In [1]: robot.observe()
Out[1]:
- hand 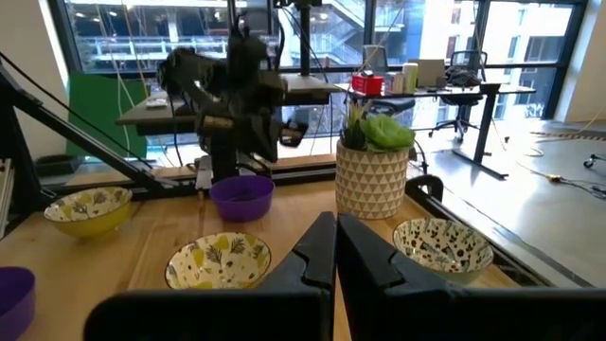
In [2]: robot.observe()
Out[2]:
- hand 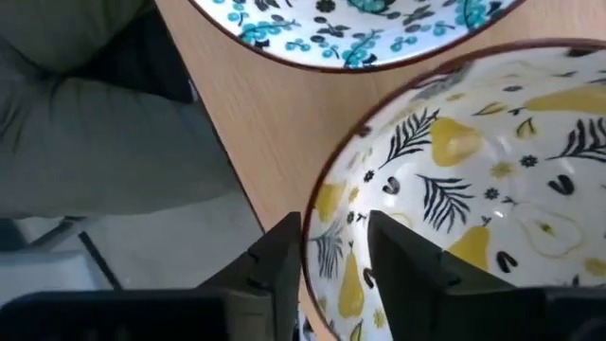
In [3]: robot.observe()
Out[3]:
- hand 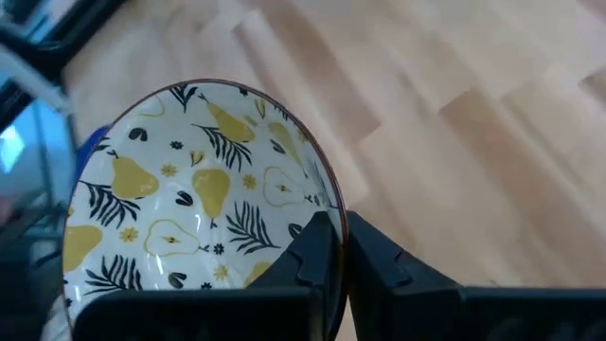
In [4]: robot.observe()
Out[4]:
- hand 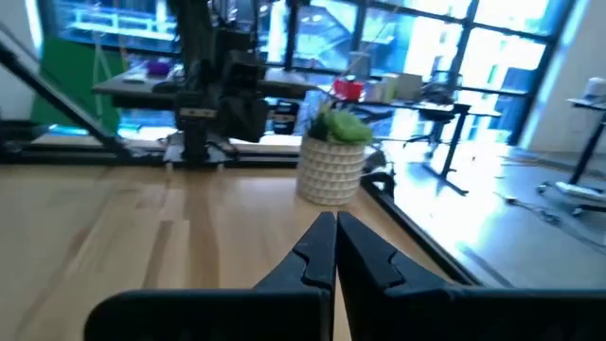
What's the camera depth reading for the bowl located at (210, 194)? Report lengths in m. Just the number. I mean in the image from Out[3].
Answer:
0.14
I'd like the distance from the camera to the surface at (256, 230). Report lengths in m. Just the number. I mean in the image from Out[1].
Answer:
0.53
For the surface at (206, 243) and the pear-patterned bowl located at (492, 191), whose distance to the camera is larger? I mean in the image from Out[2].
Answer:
surface at (206, 243)
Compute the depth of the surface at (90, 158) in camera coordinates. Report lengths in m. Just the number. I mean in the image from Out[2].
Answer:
0.39
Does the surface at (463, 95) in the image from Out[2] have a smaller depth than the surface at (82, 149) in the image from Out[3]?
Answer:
Yes
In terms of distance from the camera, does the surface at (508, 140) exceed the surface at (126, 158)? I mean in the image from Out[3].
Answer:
Yes
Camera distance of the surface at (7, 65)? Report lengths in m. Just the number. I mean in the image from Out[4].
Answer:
0.53
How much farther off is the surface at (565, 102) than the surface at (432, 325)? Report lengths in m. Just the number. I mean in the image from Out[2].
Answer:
0.05
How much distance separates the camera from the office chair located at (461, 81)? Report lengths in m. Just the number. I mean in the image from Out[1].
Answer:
2.94
